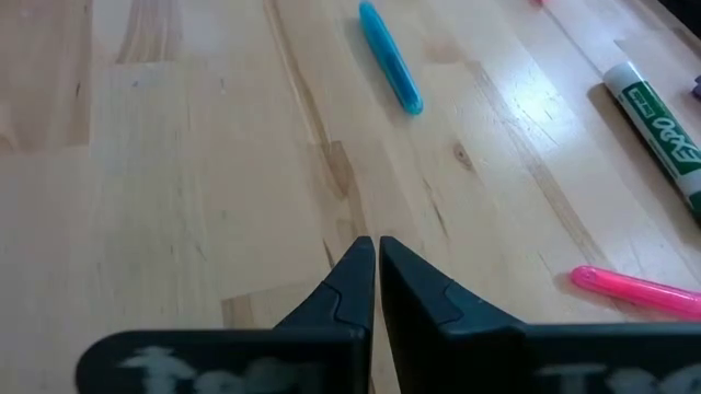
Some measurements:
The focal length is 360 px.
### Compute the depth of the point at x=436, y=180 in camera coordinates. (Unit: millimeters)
about 178 mm

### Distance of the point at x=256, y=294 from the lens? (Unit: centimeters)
about 13.6 cm

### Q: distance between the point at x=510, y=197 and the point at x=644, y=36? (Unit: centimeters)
about 23.0 cm

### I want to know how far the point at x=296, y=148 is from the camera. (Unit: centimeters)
about 17.2 cm

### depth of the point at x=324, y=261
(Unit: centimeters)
about 14.7 cm

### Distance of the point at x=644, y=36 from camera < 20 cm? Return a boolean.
false

